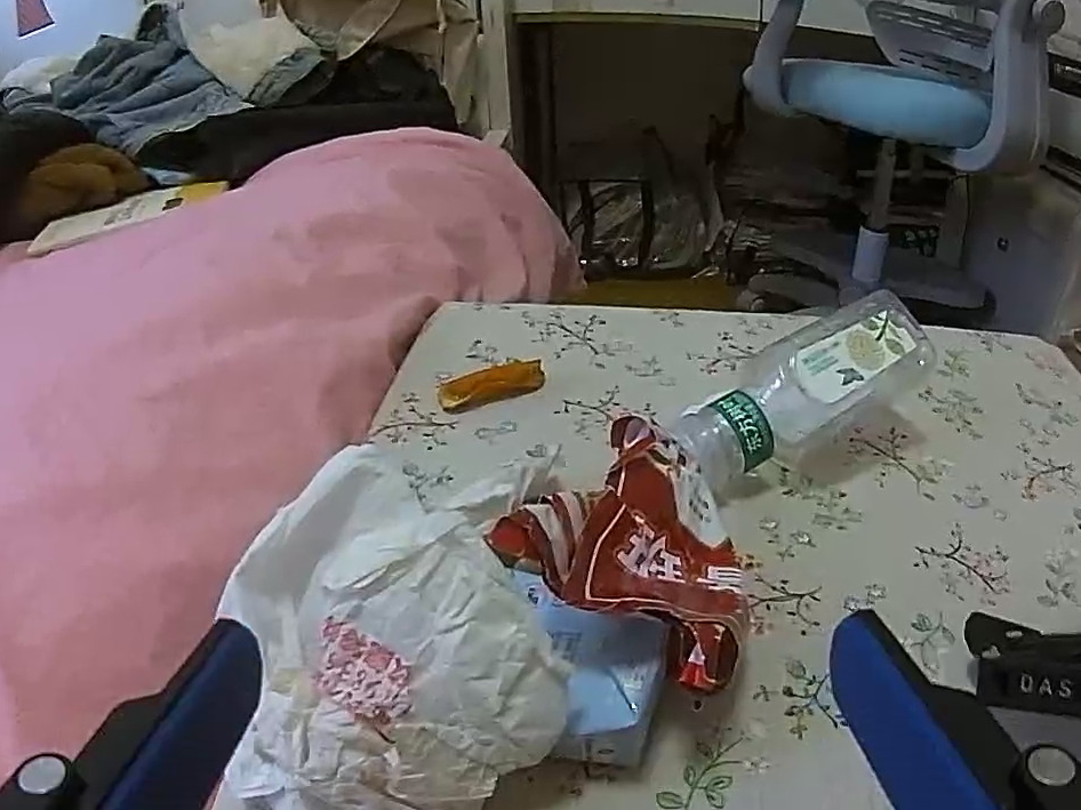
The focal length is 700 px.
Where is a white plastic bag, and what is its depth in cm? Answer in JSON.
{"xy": [416, 680], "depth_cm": 19.1}
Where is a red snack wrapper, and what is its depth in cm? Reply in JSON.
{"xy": [645, 540], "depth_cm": 25.3}
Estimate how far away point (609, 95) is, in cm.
156.5
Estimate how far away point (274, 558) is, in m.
0.233
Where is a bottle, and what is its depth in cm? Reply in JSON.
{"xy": [861, 355], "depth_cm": 33.6}
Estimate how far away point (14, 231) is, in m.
0.627
